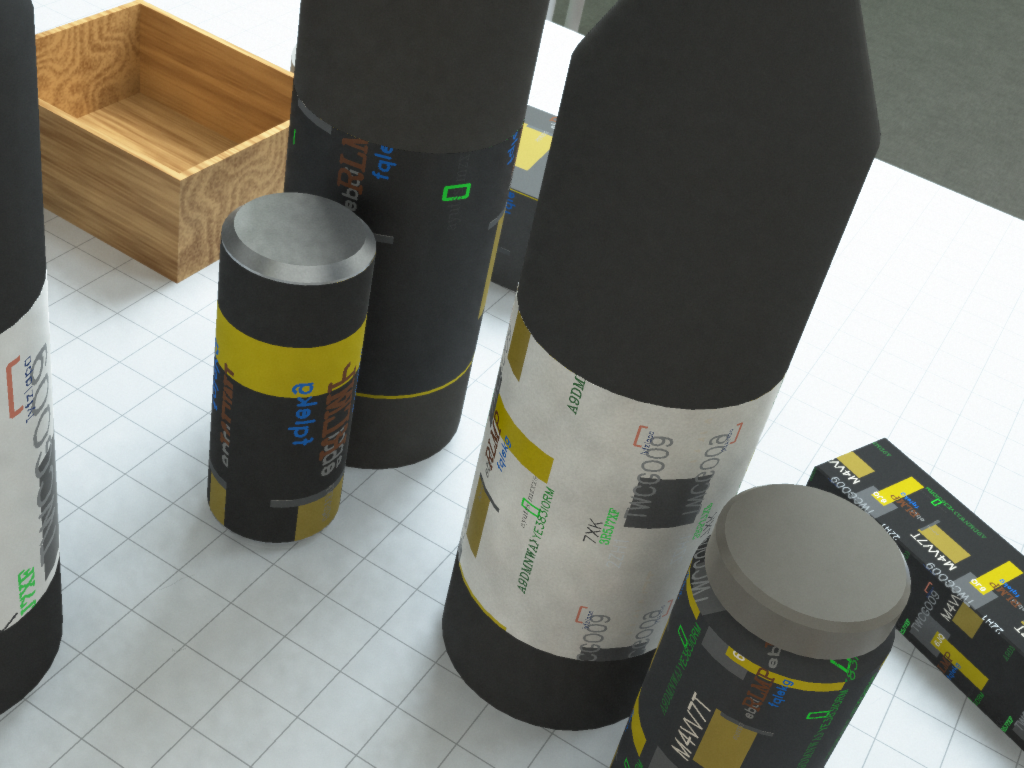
Query: Order the jar at pixel (770, 636) and the can at pixel (286, 363) by distance to the camera: which is closest?
Result: The jar.
Query: what depth is the point at (611, 318) at
Round it.
Result: 36 centimetres.
Query: please estimate depth for the point at (472, 545)
Round it.
Result: 45 centimetres.
Query: What is the direct line distance between the can at pixel (286, 363) and the jar at pixel (770, 636)? Round it.
Result: 20 centimetres.
Query: Depth of the point at (435, 747) from the viewer? Round it.
Result: 45 centimetres.
Query: What's the as-the-crow-flies distance from the point at (472, 545) to the point at (582, 336)? Round it.
Result: 11 centimetres.
